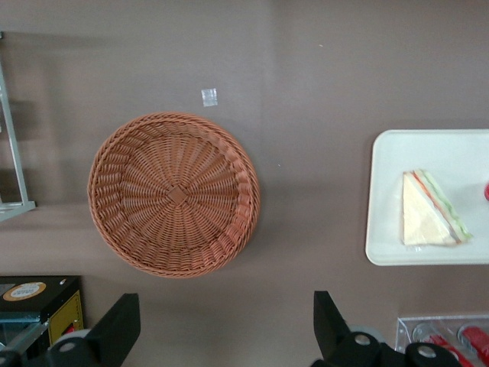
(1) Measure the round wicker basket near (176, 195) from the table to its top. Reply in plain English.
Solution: I'd say 5.9cm.
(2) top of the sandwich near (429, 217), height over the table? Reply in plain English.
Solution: It reaches 3.4cm.
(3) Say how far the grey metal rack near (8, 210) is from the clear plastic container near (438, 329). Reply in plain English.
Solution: ~86.8cm
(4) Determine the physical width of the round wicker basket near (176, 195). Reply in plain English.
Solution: 29.3cm
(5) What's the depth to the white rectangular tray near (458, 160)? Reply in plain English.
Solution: Its depth is about 56.1cm.
